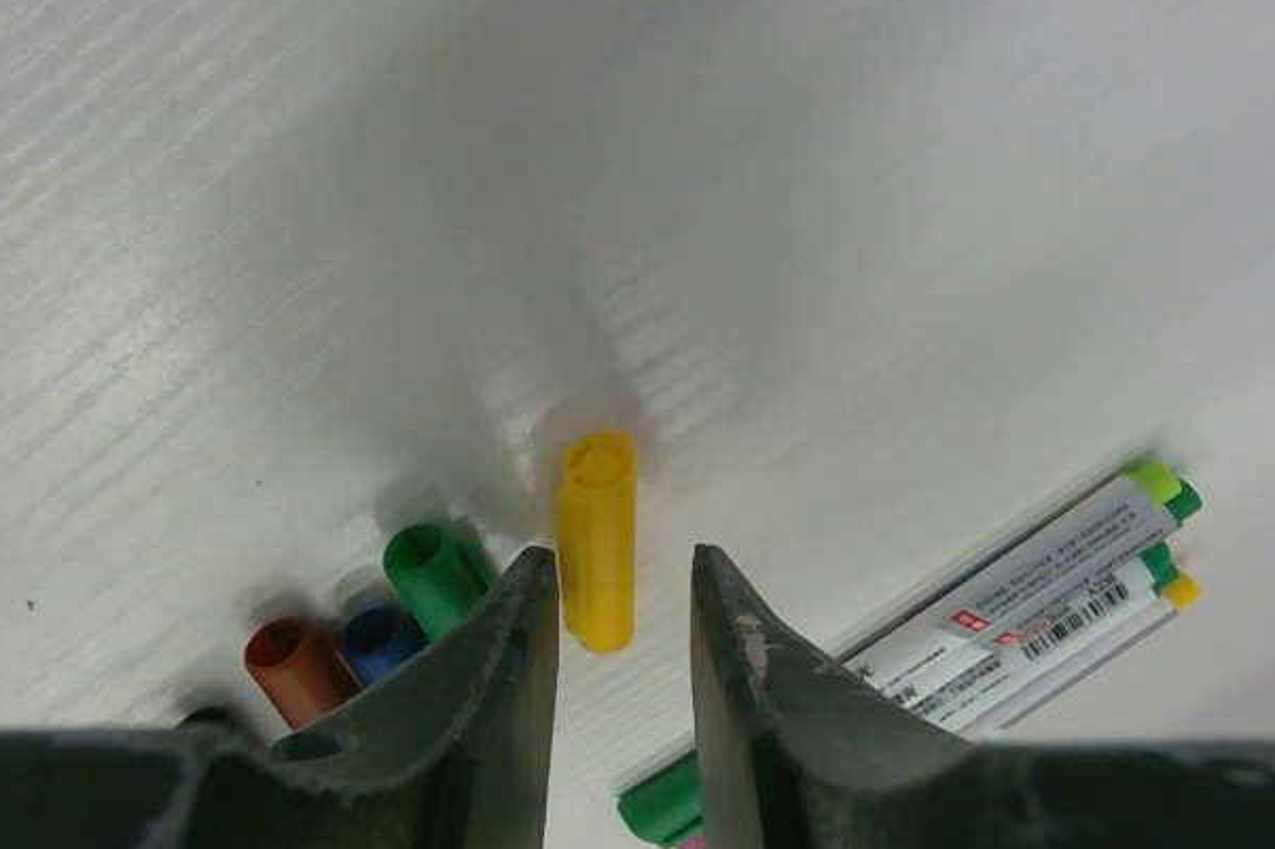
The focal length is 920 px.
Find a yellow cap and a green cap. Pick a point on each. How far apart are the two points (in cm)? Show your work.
Yellow cap: pixel (598, 490), depth ≈ 14.0 cm
Green cap: pixel (661, 805), depth ≈ 20.4 cm
Gap in the image plane ≈ 7.4 cm
Depth gap = 20.4 − 14.0 = 6.4 cm
Straight-line distance = √(gap in the image plane² + depth gap²) = √(7.4² + 6.4²) = 9.8 cm
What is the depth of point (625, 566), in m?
0.151
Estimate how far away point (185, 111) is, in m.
0.100
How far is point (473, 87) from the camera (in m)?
0.108
